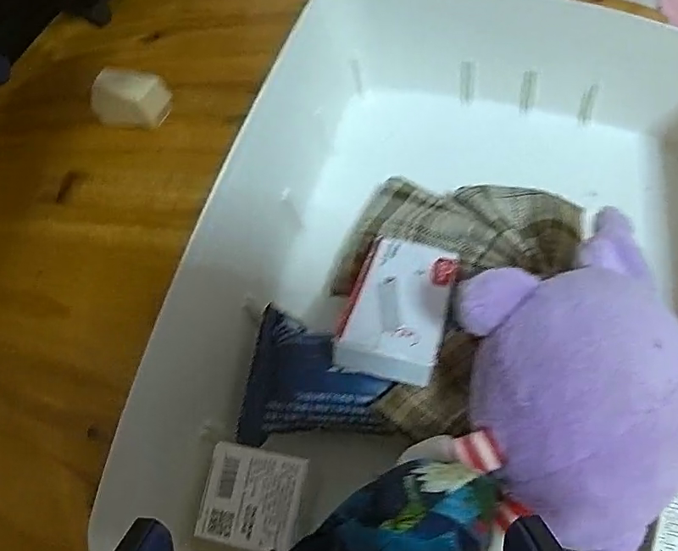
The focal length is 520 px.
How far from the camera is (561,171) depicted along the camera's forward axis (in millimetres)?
260

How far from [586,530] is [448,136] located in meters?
0.209

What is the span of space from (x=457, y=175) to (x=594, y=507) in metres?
0.176

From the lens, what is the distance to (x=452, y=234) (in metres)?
0.237

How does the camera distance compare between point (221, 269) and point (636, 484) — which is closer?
point (636, 484)

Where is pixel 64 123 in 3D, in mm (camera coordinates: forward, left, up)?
(370, 217, 132)

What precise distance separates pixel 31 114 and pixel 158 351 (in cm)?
35.0

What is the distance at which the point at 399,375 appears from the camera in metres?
0.198

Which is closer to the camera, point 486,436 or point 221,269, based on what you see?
point 486,436

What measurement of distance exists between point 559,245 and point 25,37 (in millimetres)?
585

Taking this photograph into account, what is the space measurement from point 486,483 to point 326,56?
0.231m

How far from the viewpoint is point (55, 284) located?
0.286 meters

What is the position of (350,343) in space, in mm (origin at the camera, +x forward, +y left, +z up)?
(201, -4, -26)

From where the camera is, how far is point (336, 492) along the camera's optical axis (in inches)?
7.89

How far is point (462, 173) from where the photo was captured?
0.262 meters

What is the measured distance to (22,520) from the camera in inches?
8.43

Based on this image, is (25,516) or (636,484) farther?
(25,516)

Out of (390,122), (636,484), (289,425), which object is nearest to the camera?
(636,484)

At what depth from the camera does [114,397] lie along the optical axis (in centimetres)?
23.7

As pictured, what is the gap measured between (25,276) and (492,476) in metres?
0.299

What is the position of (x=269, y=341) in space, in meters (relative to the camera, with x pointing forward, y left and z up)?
(0.225, 0.030, -0.028)

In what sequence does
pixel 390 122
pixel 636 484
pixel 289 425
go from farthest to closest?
pixel 390 122 > pixel 289 425 > pixel 636 484

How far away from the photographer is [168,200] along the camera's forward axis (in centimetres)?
29.4
